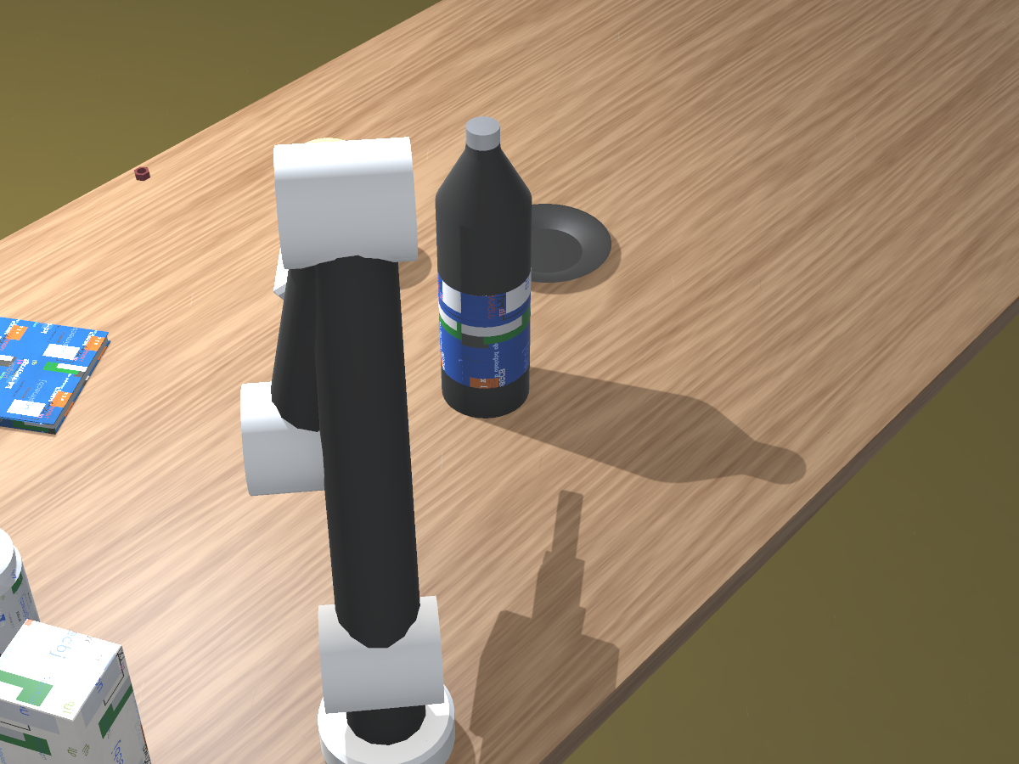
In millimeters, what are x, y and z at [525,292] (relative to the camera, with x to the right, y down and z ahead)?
(15, -84, 1516)

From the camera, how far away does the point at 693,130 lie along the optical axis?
1.973 m

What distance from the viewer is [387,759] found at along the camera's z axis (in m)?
1.259

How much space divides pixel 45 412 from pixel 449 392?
0.394 metres

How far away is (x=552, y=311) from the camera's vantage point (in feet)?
5.635

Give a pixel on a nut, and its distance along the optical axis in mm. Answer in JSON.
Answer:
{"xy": [142, 173], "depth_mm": 1888}

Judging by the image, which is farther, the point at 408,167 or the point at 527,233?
the point at 527,233

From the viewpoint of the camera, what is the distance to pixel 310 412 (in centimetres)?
115.0

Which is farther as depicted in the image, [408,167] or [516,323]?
[516,323]

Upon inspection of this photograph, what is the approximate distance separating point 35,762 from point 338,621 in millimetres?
236

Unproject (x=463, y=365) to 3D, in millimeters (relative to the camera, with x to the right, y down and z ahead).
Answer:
(-44, -16, 1555)

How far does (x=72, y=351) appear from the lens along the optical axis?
5.408 feet

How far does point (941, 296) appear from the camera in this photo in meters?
1.737

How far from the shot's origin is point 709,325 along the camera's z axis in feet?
5.579

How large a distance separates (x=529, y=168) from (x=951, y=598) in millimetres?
1023

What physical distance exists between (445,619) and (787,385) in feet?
1.480

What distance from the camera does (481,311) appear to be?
1503 mm

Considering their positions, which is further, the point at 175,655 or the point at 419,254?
the point at 419,254
